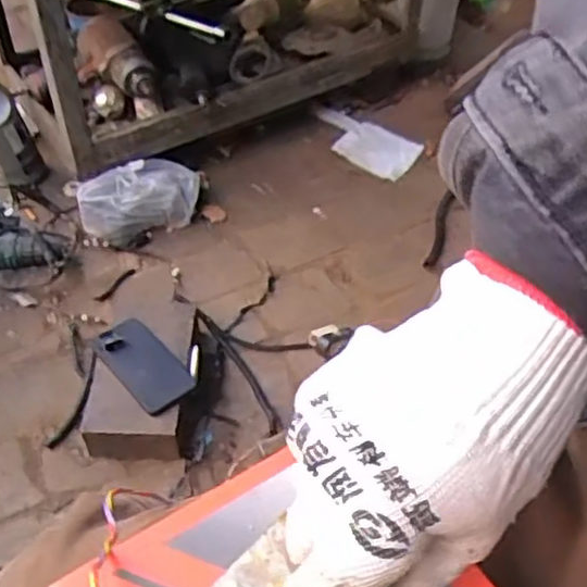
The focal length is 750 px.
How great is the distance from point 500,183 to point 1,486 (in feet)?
2.570

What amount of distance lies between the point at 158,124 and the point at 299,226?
0.879 ft

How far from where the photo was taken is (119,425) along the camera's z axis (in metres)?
0.879

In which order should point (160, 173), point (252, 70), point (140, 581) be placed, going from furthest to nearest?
point (252, 70) > point (160, 173) > point (140, 581)

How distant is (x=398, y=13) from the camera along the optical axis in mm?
1461

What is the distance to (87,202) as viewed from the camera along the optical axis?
1101 mm

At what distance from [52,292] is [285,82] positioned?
0.525m

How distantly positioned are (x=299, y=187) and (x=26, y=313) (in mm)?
477

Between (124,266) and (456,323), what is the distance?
903 millimetres

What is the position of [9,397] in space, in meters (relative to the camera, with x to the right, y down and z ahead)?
(-0.372, 0.136, 0.954)

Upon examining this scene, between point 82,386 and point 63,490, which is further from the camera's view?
point 82,386

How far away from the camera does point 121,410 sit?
2.931ft

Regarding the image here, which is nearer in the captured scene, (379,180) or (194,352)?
(194,352)

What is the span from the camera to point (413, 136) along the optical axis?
1.373 metres

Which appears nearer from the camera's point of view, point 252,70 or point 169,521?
point 169,521

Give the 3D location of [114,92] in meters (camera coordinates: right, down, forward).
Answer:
(-0.275, -0.306, 1.154)

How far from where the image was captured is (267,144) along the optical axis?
1.248 metres

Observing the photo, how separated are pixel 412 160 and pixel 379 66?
6.97 inches

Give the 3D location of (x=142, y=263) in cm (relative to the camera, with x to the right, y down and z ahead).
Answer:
(-22.8, -4.5, 112.5)

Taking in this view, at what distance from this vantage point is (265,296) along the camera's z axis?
1108 mm

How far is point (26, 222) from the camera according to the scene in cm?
115.3

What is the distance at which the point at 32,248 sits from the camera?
3.604 ft

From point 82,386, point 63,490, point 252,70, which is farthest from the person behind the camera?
point 252,70
